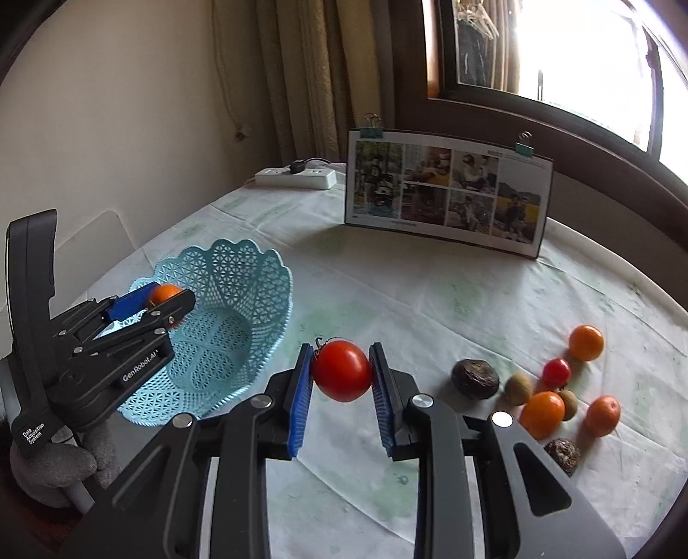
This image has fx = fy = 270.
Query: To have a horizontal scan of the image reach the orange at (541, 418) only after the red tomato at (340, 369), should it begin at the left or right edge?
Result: left
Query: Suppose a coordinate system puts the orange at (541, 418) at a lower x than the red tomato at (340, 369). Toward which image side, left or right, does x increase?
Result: left
